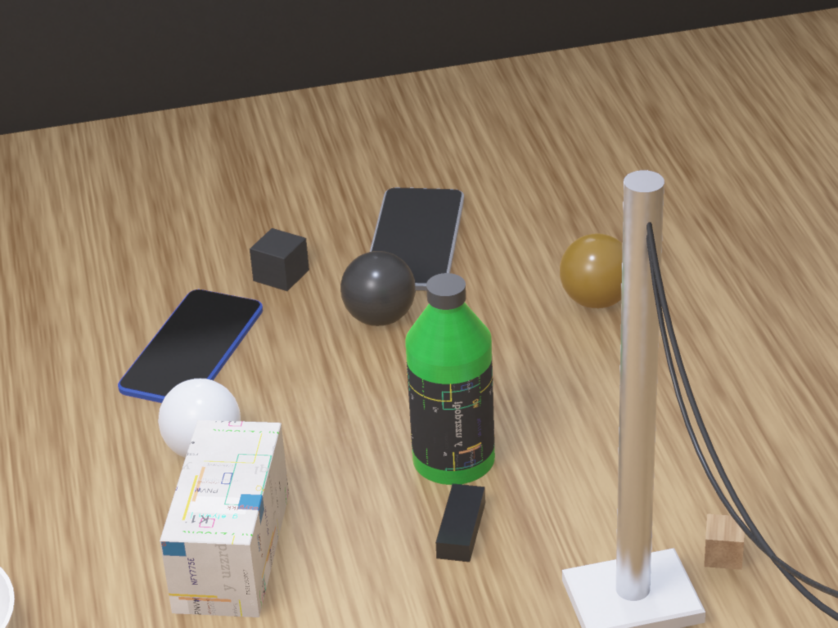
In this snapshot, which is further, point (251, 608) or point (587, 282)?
point (587, 282)

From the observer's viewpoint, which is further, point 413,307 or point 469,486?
point 413,307

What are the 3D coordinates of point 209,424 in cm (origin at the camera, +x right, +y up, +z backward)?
(-16.3, -8.6, -154.4)

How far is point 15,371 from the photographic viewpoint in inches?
68.24

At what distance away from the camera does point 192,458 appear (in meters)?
1.512

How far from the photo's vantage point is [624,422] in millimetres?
1357

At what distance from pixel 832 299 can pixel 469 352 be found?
1.359 feet

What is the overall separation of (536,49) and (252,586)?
34.54 inches

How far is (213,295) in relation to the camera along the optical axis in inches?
70.77

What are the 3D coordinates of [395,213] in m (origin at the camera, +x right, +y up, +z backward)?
(-0.022, 0.096, -1.892)

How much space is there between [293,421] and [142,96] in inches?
21.62

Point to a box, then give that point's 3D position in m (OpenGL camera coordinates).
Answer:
(226,518), at (-0.142, -0.151, -1.455)

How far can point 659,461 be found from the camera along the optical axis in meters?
1.599

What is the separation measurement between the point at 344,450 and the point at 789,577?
596mm

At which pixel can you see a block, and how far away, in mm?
[279, 259], 1792 mm

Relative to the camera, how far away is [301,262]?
181.9 centimetres

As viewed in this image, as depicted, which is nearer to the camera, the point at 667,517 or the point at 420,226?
the point at 667,517

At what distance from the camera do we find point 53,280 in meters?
1.843

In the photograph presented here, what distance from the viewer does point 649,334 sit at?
1308 millimetres
